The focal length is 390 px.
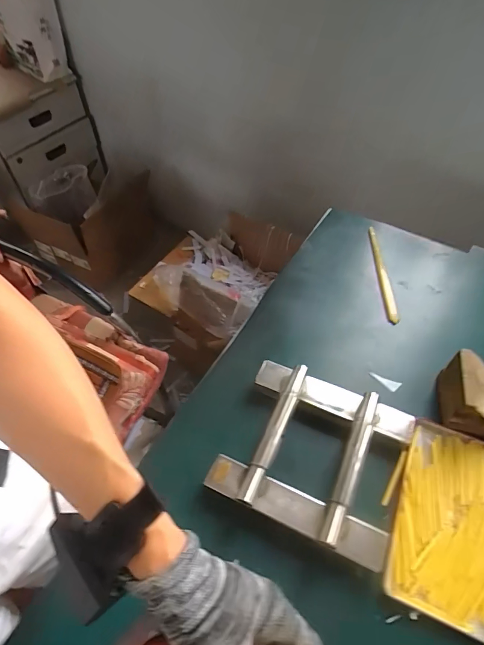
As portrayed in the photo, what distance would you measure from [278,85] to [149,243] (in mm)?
951

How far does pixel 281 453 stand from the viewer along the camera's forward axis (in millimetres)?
465

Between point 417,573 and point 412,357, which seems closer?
point 417,573

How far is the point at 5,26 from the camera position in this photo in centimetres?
120.1

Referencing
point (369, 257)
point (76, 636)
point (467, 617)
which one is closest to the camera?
point (467, 617)

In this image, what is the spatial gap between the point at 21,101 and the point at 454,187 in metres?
1.546

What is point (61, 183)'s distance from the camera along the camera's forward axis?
1.331 meters

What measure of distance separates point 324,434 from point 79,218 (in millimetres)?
1171

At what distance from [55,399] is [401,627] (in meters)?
0.384

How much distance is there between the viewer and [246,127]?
1165mm

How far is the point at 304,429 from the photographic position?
48.2 cm

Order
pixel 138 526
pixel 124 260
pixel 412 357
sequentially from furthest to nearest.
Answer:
pixel 124 260 > pixel 412 357 > pixel 138 526

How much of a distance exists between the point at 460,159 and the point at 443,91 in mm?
323

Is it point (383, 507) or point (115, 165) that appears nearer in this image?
point (383, 507)

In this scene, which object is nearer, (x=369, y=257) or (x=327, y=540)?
(x=327, y=540)

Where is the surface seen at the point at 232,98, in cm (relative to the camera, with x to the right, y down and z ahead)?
(-2.5, -59.5, 103.0)

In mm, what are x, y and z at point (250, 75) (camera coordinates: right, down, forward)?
(20, -565, 885)

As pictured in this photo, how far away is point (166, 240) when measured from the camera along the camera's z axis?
1.667m

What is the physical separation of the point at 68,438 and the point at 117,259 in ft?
5.162

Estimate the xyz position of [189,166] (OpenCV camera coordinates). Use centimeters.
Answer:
(-19.6, -58.0, 144.3)

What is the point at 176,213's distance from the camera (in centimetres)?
161.8

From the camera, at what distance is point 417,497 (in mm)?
436

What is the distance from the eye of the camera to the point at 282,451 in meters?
0.468
